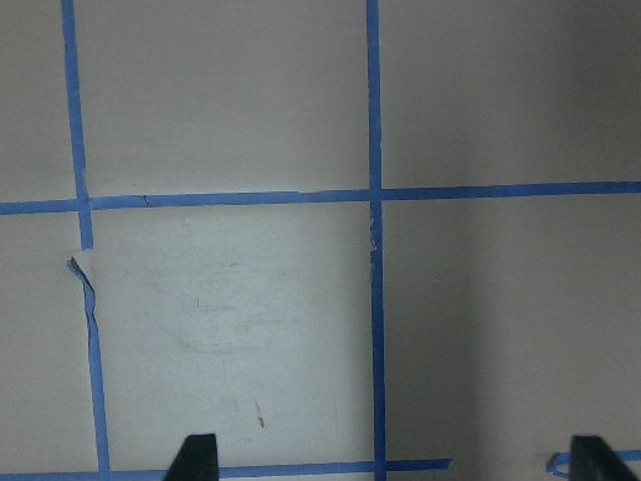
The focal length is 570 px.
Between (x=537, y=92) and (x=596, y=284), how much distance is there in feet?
0.561

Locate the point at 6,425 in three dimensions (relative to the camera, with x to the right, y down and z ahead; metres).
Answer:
(-0.271, 0.160, 0.509)

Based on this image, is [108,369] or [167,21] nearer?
[167,21]

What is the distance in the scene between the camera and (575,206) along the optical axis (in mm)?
476

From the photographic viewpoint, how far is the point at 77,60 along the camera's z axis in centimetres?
46.9

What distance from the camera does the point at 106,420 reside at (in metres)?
0.507

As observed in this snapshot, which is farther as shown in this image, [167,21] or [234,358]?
[234,358]

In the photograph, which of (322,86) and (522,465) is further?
(522,465)

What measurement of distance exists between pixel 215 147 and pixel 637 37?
35.7cm

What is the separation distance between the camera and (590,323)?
1.602 ft

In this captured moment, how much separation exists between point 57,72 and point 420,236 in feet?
1.059

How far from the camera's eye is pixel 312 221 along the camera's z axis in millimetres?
481

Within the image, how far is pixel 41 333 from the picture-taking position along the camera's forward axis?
0.498 meters

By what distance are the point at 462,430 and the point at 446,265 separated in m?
0.149

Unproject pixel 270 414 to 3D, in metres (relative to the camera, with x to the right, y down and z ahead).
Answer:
(-0.044, 0.152, 0.504)

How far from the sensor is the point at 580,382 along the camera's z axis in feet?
1.624

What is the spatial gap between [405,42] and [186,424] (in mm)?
372

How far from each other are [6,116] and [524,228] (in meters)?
0.435

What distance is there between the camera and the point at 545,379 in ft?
1.625

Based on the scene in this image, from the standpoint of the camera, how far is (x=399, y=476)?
50.9 cm

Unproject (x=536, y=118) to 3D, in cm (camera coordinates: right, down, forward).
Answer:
(17.8, -10.1, 46.7)
